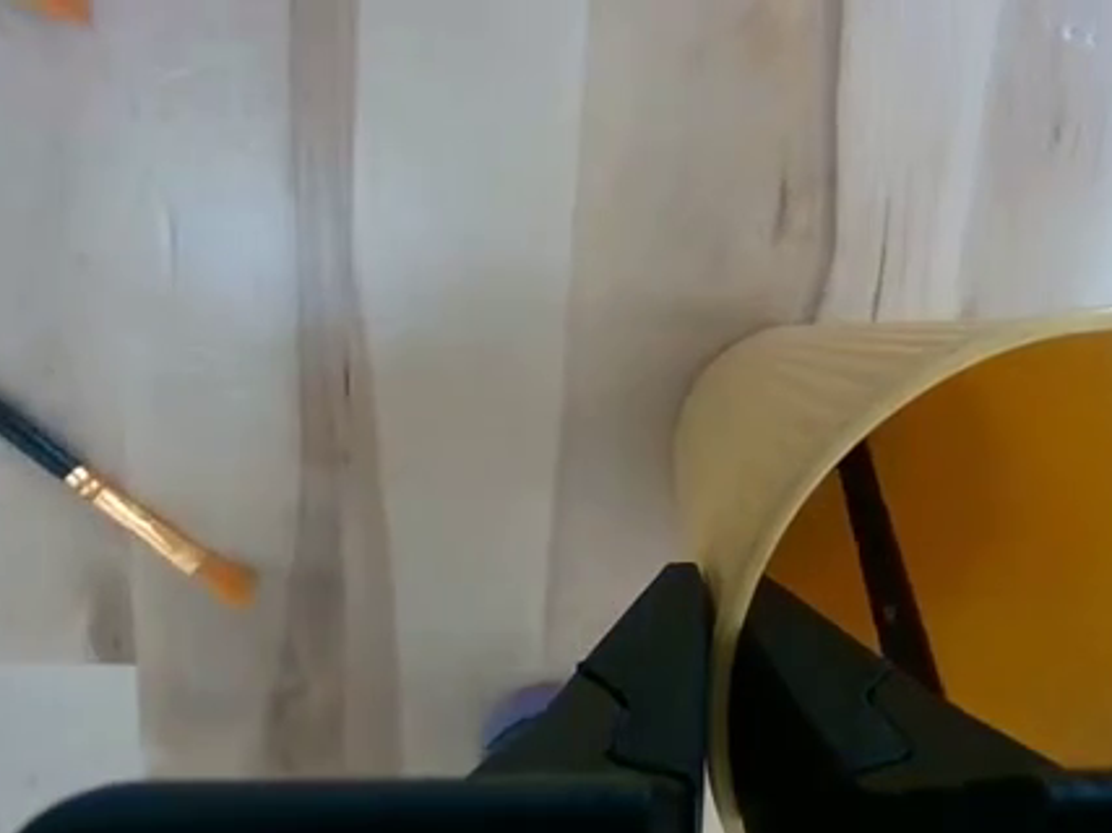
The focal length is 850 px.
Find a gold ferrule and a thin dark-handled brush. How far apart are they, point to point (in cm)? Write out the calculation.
Gold ferrule: pixel (149, 529), depth: about 17.6 cm
Thin dark-handled brush: pixel (225, 576), depth: about 18.1 cm
Gap across the image: about 1.7 cm
Depth gap = 18.1 - 17.6 = 0.5 cm
Straight-line distance = sqrt(gap across the image^2 + depth gap^2) = sqrt(1.7^2 + 0.5^2) = 1.8 cm
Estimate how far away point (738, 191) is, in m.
0.178
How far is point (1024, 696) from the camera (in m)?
0.134
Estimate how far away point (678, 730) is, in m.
0.064
